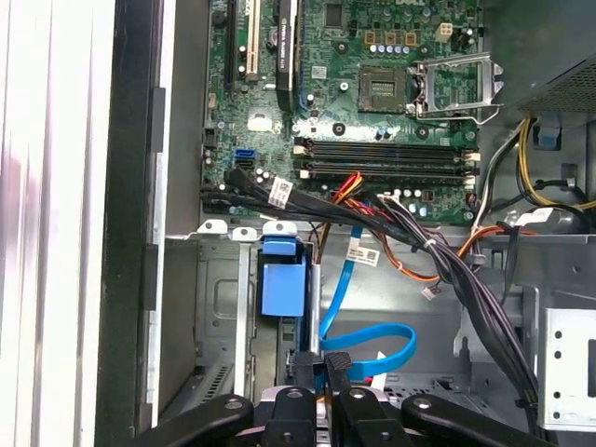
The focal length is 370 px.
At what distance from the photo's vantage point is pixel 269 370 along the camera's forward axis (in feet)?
0.627

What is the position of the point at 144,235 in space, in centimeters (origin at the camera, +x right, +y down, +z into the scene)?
(-7.1, 0.4, 17.3)

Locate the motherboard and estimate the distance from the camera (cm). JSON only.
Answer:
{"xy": [372, 85], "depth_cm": 33.1}

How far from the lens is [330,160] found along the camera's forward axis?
325mm

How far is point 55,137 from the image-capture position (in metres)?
0.348

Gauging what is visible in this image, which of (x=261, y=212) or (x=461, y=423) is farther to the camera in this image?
(x=261, y=212)

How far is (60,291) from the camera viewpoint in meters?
0.345

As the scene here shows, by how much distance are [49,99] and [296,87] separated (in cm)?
24.3

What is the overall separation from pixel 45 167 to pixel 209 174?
0.164m

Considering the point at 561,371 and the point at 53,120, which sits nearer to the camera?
the point at 561,371

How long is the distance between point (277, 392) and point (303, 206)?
15.5 centimetres

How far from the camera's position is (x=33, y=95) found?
13.72 inches

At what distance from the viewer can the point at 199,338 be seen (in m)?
0.337

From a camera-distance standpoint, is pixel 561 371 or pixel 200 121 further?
pixel 200 121

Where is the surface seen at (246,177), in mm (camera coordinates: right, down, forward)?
(-36, -36, 269)

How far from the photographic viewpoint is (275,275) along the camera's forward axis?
0.188 metres

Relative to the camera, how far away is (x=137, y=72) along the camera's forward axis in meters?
0.172

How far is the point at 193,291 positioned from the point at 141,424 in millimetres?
159
